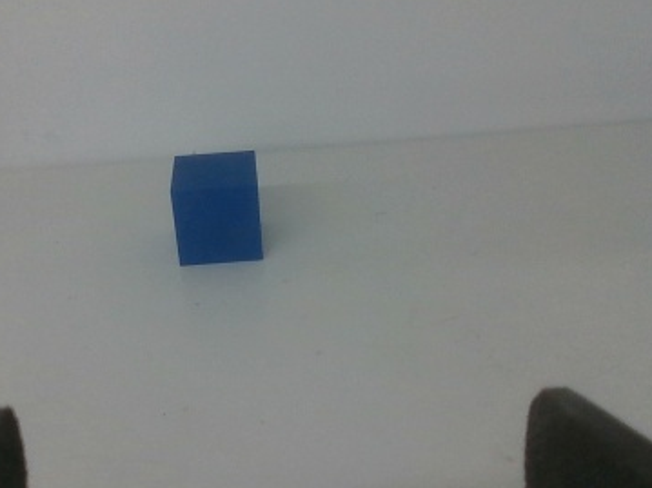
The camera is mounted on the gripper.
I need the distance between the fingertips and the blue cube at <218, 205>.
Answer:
Approx. 358 mm
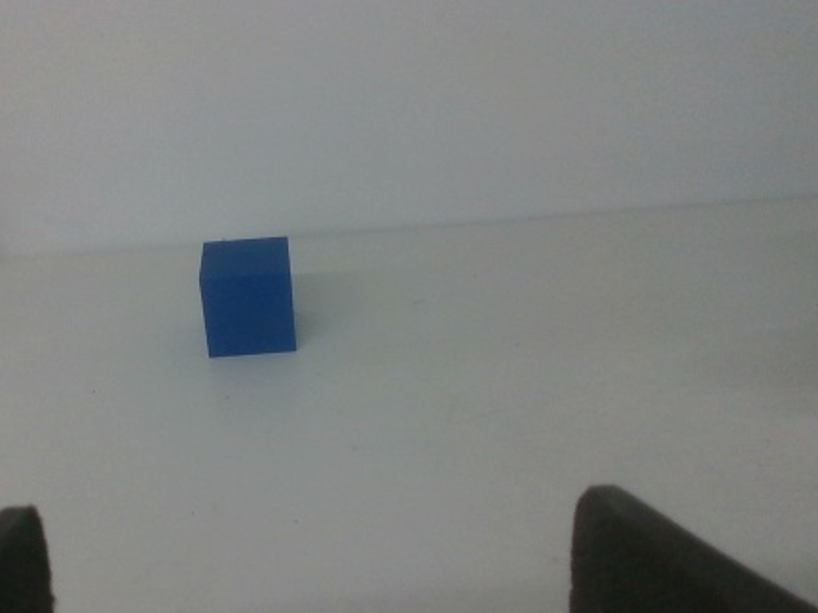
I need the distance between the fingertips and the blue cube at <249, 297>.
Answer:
Approx. 357 mm
